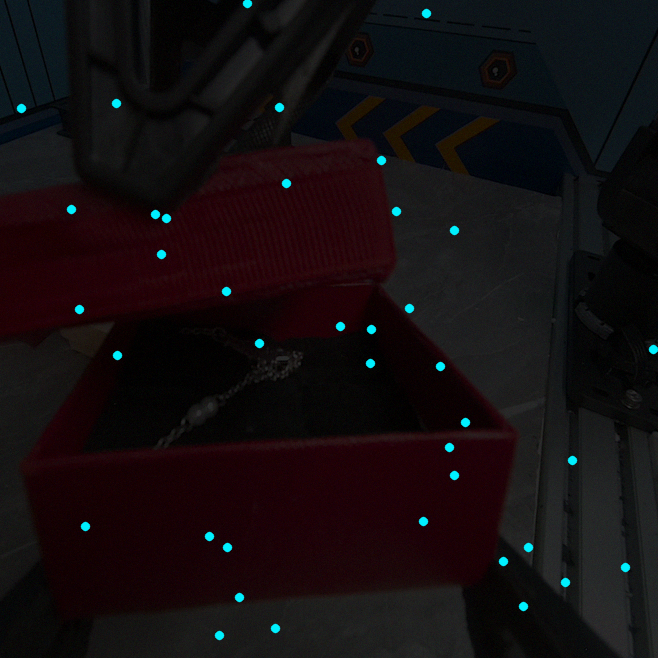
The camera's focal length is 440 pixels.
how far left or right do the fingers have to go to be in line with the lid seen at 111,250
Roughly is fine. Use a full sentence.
The lateral shift required before the jaws line up with the lid seen at 111,250 is 3 cm to the left.

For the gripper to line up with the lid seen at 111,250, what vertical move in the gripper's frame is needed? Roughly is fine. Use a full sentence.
In the gripper's frame, the lid seen at 111,250 sits relative to its pointing line, up or down, at 6 cm up.

